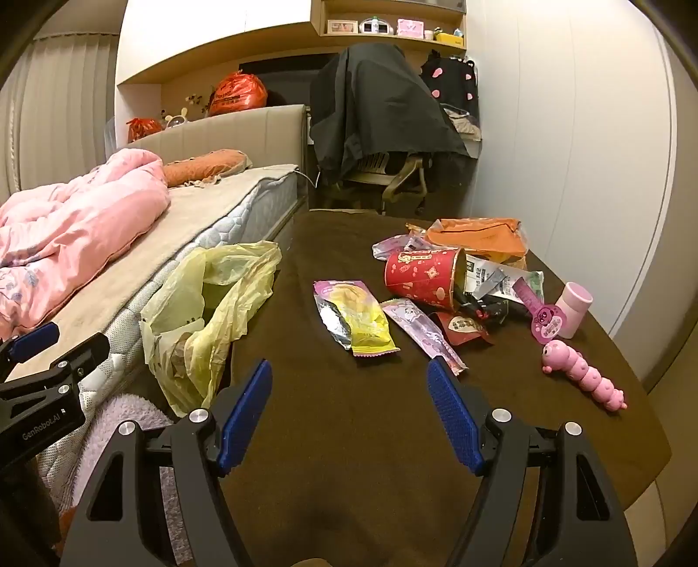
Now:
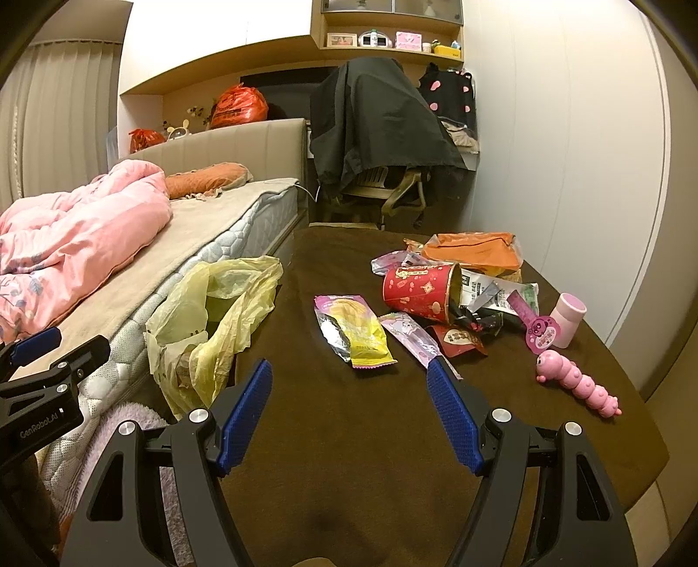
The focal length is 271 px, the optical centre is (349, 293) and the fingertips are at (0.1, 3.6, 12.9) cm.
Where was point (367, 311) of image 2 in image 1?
[369, 296]
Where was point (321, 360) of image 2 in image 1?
[321, 347]
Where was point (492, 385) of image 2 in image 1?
[498, 375]
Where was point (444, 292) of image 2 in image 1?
[449, 277]
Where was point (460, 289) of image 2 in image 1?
[464, 276]
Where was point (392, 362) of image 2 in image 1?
[395, 350]
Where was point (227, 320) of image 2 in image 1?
[223, 307]
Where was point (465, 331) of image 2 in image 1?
[470, 318]
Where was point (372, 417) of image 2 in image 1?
[375, 407]
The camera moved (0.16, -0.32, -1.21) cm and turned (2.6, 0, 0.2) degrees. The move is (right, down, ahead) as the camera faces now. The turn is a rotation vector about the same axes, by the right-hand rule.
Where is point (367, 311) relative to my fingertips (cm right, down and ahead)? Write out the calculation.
In image 1: (369, 296)
Lens distortion: small
Without the rotation = (369, 296) rotated by (-2.6, 0, -0.2) degrees = (369, 308)
Shift in y = 308 - 311 = -3 px, too small to triangulate
Estimated depth: about 29.4 cm
Right of the camera = (x - centre x) * depth / focal length = (367 - 349) * 29.4 / 271 = 2.0 cm
Down from the camera = (y - centre y) * depth / focal length = (311 - 293) * 29.4 / 271 = 2.0 cm
From the fingertips = (right, down, depth) - fingertips = (2.0, 2.0, 29.4) - (0.1, 3.6, 12.9) = (1.9, -1.6, 16.5) cm
Would the fingertips close on that exact spot? no
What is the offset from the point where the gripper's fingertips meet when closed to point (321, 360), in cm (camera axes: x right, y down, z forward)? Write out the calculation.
In image 1: (321, 347)
Lens distortion: small
Without the rotation = (321, 347) rotated by (-2.6, 0, -0.2) degrees = (321, 360)
Shift in x = 321 - 321 = 0 px, too small to triangulate
Estimated depth: about 26.2 cm
Right of the camera: about -2.8 cm
Down from the camera: about 6.6 cm
From the fingertips = (right, down, depth) - fingertips = (-2.8, 6.6, 26.2) - (0.1, 3.6, 12.9) = (-2.9, 3.0, 13.3) cm
Would the fingertips close on that exact spot? no
